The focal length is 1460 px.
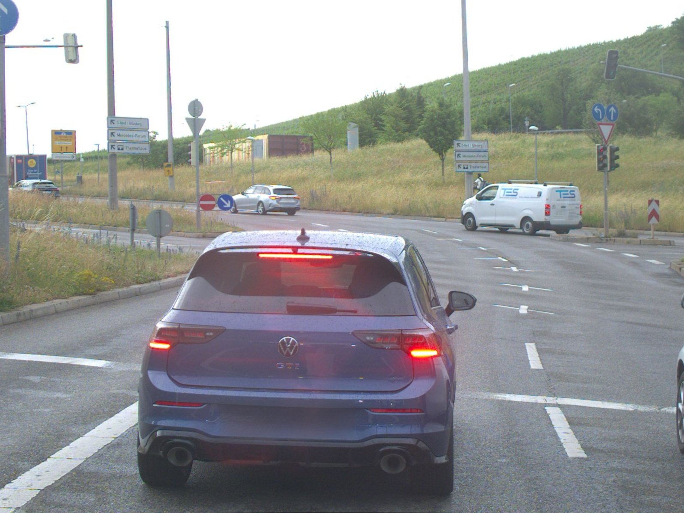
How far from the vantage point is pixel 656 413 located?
12218 mm

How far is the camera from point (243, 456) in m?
7.57

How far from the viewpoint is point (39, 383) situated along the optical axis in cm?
1285

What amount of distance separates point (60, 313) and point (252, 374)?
12838mm

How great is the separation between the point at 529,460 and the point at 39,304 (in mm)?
11731

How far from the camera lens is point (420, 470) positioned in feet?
24.8

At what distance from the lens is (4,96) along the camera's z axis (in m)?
20.7

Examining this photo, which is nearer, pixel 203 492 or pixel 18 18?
pixel 203 492

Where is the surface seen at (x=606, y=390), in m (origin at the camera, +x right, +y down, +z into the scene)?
(2.46, 1.24, 13.68)

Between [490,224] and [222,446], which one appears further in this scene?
[490,224]

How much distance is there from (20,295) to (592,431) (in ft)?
34.9

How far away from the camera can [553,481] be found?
29.1ft

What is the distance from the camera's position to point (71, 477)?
865 centimetres

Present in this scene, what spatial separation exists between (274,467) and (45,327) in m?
11.4

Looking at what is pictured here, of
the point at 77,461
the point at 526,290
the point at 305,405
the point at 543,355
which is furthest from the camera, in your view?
the point at 526,290

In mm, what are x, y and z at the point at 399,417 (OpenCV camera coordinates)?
(293, 813, 7444)

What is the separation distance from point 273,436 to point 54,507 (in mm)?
1259

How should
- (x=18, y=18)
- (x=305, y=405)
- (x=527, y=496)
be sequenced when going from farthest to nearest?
1. (x=18, y=18)
2. (x=527, y=496)
3. (x=305, y=405)

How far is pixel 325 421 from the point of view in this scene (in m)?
7.51

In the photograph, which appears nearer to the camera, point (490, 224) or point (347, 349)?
point (347, 349)

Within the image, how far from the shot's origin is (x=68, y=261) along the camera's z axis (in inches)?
859

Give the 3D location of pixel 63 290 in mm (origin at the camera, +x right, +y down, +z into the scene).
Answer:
(-4081, 489, 21433)

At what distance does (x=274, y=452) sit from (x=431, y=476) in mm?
820
